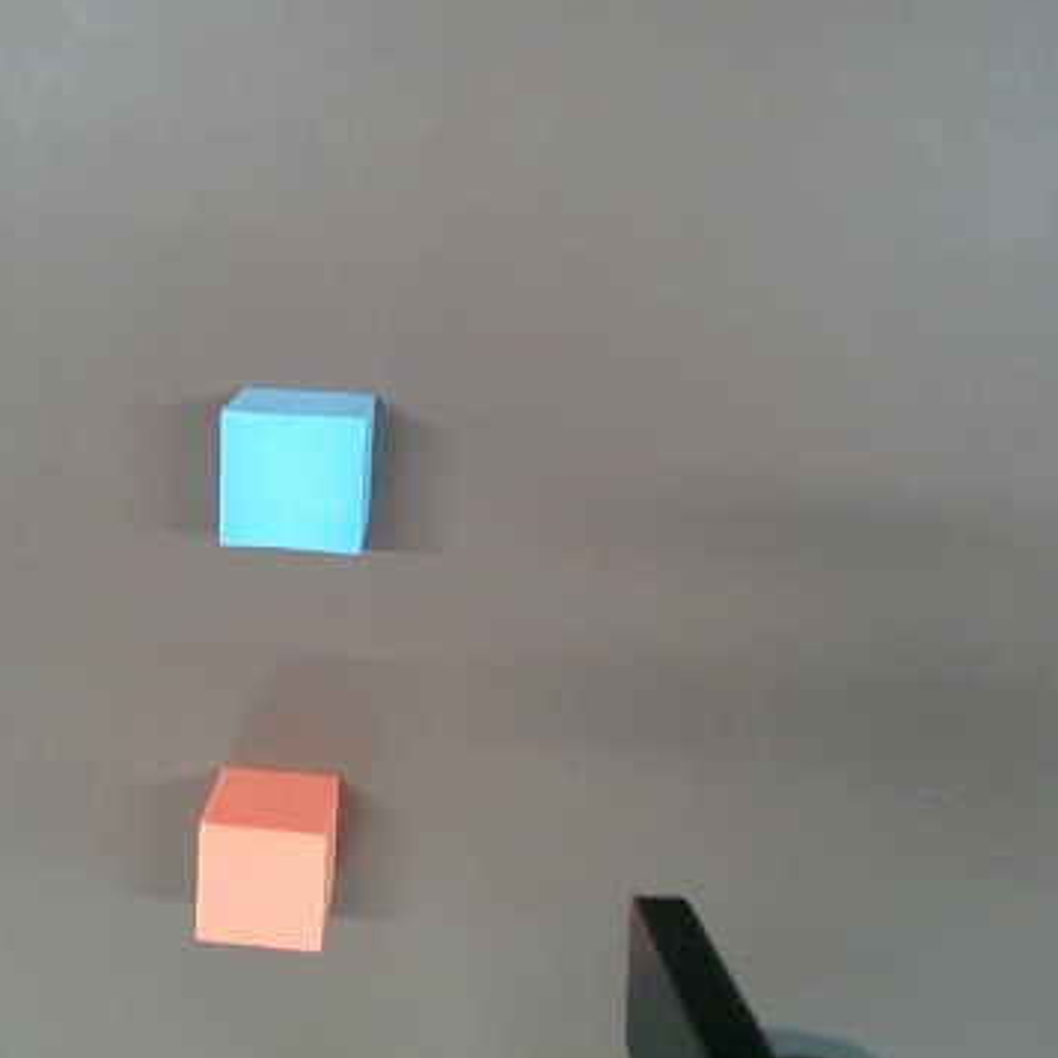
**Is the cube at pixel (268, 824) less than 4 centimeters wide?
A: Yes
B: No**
B

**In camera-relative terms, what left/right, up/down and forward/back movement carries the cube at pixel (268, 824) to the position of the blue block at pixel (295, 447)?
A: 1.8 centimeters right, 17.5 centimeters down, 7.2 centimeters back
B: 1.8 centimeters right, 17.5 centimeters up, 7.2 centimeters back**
B

